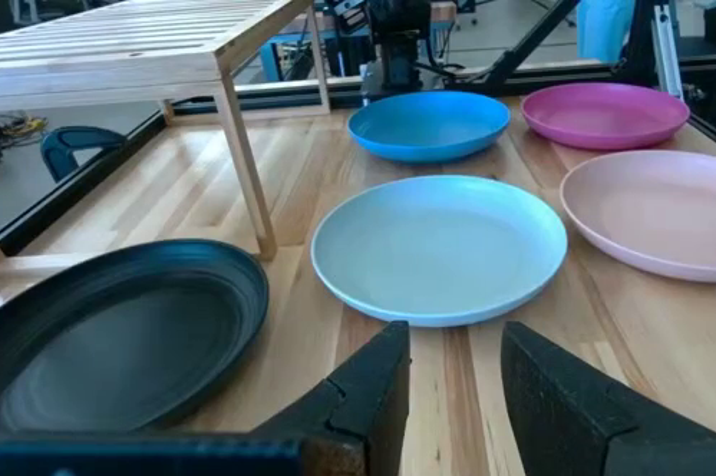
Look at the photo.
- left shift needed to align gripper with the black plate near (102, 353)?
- yep
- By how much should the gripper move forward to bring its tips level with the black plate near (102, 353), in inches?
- It's 6.8 inches.
